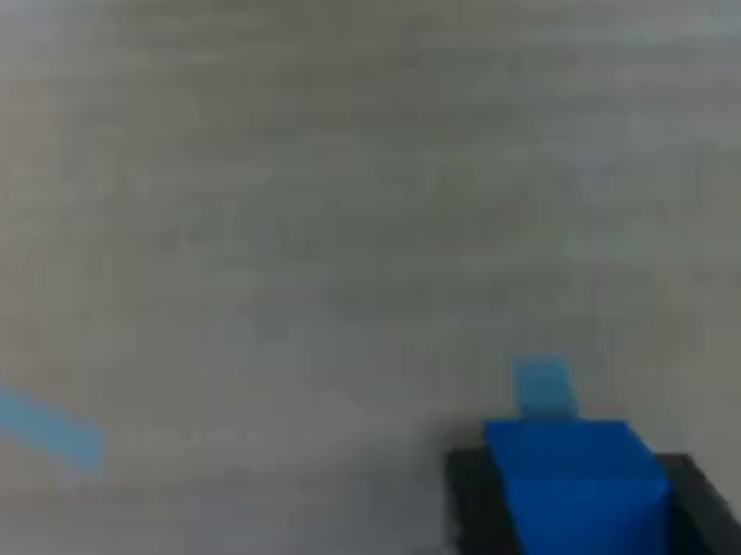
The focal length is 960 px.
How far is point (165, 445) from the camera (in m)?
0.18
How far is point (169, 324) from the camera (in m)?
0.18
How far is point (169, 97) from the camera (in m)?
0.17
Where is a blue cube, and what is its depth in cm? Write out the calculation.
Pixel: (588, 492)
Edge pixels: (504, 487), (669, 487)
Span in pixels = 669 - 504 = 165 px
Physical span ≈ 2.4 cm
Depth = focal length · physical span / span in pixels = 960 · 2.4 / 165 = 14.0 cm
